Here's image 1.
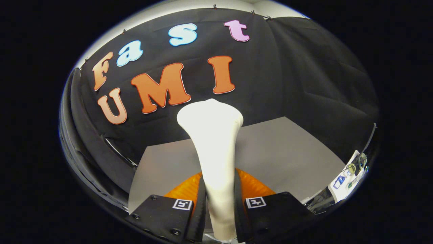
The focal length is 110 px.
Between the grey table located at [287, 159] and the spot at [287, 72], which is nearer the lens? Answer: grey table located at [287, 159]
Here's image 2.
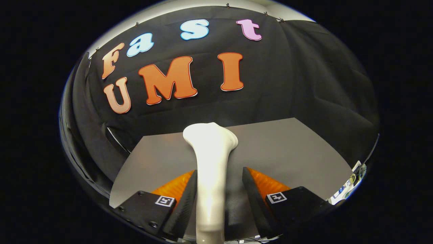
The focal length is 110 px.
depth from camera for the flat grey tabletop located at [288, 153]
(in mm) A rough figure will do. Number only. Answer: 194
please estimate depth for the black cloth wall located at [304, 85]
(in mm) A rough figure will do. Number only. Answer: 675
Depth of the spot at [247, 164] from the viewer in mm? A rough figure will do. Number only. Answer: 183
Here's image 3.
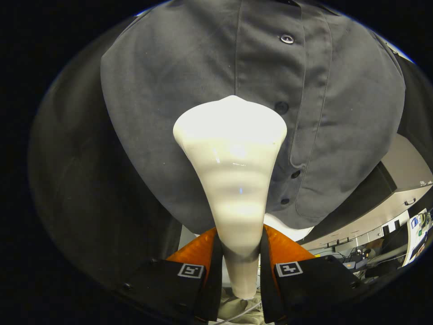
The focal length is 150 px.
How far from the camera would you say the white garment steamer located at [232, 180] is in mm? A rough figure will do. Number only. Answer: 111
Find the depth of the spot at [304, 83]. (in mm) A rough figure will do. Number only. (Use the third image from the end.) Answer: 658
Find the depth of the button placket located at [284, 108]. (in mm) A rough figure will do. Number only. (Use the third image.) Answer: 134
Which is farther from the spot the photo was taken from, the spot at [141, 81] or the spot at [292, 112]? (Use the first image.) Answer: spot at [292, 112]
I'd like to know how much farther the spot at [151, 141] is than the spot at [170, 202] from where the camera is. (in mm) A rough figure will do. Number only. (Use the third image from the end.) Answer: 749
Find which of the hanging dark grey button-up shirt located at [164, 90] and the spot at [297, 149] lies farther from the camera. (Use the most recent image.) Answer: spot at [297, 149]
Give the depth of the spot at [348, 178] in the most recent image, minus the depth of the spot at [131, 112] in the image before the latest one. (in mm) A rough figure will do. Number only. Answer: -492
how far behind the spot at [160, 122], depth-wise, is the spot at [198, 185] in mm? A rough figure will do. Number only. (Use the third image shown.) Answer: 56
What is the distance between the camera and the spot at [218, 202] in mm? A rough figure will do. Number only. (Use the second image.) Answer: 104
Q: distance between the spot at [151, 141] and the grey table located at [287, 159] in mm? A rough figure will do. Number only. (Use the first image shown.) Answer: 953
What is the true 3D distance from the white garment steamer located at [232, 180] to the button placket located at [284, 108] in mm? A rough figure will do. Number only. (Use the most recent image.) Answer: 102
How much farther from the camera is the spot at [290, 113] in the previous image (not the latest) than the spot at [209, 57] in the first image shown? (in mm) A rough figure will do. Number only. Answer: 287
